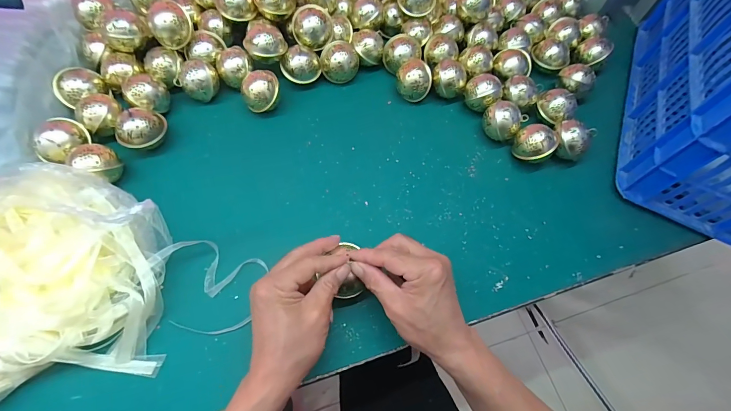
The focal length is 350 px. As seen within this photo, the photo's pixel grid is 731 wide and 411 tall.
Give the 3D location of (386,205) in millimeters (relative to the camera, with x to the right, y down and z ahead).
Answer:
(29, 0, 485)

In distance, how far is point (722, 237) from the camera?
1.646 ft

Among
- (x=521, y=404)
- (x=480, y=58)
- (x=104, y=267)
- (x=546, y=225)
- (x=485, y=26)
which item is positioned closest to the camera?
(x=521, y=404)

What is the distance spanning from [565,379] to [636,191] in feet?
3.003

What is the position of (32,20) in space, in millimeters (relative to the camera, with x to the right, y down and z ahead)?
(-481, -268, 511)

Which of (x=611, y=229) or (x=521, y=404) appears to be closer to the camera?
(x=521, y=404)

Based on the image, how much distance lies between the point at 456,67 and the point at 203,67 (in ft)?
1.287

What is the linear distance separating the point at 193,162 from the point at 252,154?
8.1cm

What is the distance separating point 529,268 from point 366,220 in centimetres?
21.8

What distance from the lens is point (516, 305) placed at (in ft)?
1.413

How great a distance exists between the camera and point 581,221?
0.494 m

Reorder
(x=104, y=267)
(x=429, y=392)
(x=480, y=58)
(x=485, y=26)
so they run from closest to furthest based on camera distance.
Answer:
1. (x=104, y=267)
2. (x=429, y=392)
3. (x=480, y=58)
4. (x=485, y=26)

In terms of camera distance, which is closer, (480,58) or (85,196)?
(85,196)

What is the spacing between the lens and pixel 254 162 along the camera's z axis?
0.511 m

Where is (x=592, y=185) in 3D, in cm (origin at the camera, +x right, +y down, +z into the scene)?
(33.9, -2.9, 52.7)

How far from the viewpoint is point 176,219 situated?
1.467 ft

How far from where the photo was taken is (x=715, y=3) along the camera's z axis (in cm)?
57.8

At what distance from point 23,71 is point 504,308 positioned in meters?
0.706

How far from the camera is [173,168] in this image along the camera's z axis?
19.39 inches

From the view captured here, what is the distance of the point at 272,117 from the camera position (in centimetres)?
55.1

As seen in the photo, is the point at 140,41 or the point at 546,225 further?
the point at 140,41

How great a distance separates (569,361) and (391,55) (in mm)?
1163

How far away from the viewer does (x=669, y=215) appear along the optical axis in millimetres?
513
